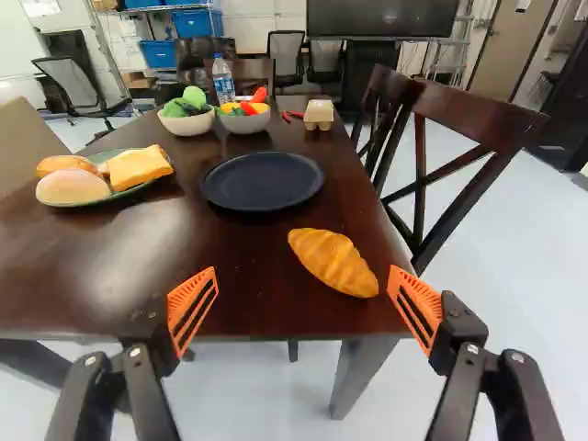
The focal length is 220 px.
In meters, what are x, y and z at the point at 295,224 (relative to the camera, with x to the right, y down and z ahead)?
(-0.012, -0.008, 0.373)

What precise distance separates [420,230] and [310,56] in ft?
11.004

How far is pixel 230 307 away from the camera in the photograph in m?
0.259

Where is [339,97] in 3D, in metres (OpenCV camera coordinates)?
(0.566, -1.999, 3.314)

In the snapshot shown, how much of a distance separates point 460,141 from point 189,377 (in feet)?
10.830

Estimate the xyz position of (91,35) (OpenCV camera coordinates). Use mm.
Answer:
(-3285, -3027, 3215)

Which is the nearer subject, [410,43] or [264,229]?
[264,229]

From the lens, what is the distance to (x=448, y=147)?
7.941 feet

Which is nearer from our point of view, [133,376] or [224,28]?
[133,376]

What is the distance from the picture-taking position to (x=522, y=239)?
1.379 m

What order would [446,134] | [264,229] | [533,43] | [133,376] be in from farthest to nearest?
1. [533,43]
2. [446,134]
3. [264,229]
4. [133,376]

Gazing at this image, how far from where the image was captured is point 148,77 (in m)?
3.165

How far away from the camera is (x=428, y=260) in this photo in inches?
24.12

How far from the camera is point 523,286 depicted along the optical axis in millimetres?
1116

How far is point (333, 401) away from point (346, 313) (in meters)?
0.521

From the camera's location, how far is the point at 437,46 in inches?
129.13

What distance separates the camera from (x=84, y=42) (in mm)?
3271

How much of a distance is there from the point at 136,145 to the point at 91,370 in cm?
74.6

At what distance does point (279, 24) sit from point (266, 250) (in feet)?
13.458

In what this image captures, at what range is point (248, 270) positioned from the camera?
299mm

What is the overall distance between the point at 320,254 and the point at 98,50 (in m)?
5.345

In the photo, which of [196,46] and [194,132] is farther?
[196,46]

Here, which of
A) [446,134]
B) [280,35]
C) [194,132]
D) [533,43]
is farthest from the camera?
[533,43]
